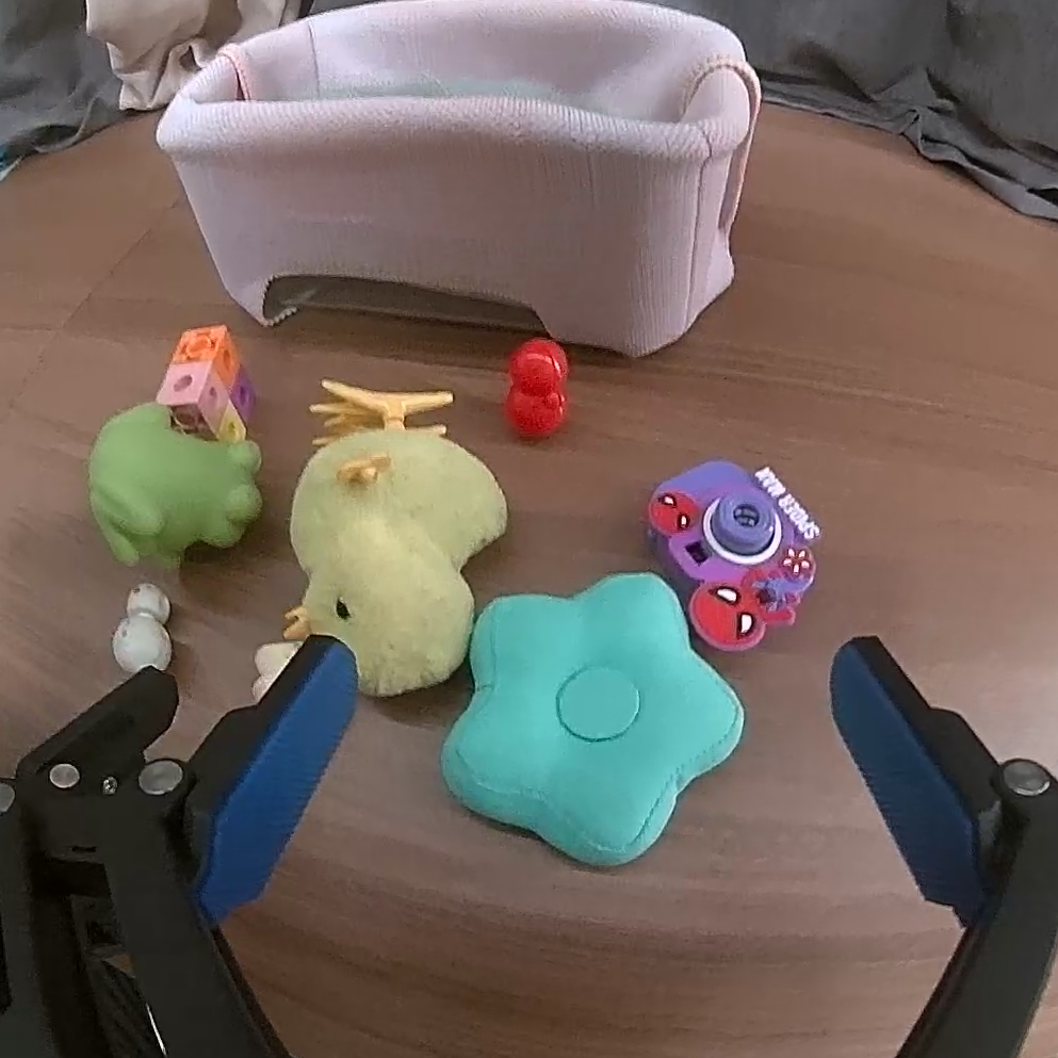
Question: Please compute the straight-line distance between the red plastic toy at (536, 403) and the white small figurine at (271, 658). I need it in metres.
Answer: 0.121 m

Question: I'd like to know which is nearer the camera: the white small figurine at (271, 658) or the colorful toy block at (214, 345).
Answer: The white small figurine

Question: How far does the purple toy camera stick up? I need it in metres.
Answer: 0.026 m

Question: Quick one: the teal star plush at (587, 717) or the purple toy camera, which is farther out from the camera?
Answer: The purple toy camera

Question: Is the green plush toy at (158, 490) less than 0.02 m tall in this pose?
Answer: No

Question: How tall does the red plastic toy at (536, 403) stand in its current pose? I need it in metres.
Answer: 0.033 m

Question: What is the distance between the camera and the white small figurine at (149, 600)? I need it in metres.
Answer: 0.174 m

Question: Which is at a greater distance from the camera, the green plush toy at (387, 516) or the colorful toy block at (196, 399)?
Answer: The colorful toy block

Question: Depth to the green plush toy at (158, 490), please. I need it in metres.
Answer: 0.168 m

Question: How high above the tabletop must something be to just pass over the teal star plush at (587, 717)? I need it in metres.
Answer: 0.026 m

